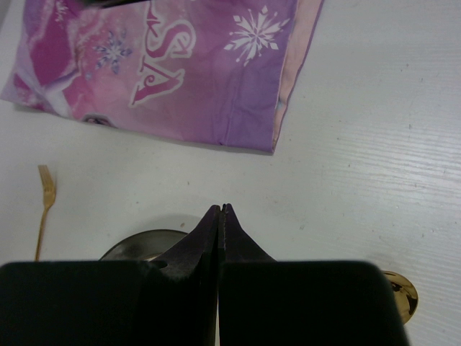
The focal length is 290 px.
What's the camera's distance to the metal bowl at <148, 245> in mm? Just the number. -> 291
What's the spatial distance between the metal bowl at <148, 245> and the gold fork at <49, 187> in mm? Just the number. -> 212
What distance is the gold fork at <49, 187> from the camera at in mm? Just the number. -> 400
